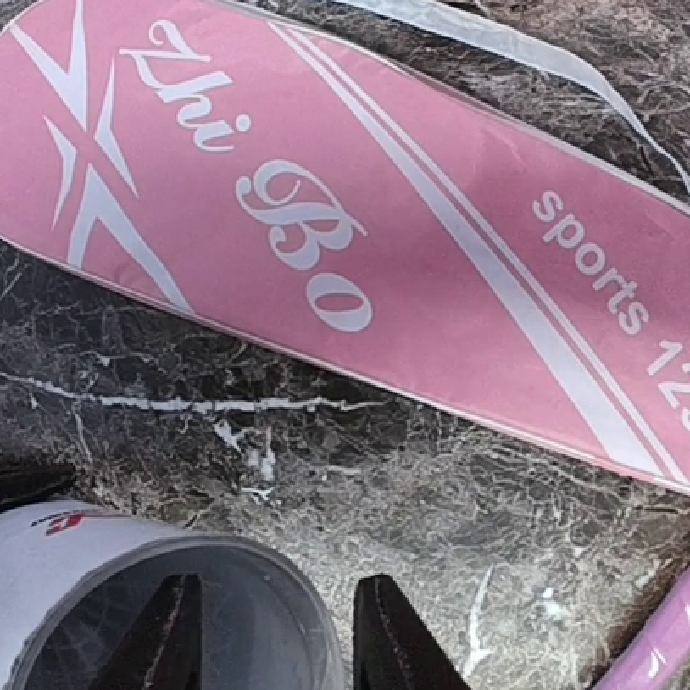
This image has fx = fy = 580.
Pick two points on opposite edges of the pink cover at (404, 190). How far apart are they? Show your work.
Real size ~ 14.8 cm
Opposite edges: (339, 370), (441, 88)
Apparent size = sqrt((441 - 339)**2 + (370 - 88)**2) = 300 px
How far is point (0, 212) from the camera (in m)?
0.40
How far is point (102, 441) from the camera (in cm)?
34.2
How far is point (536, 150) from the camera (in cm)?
24.2
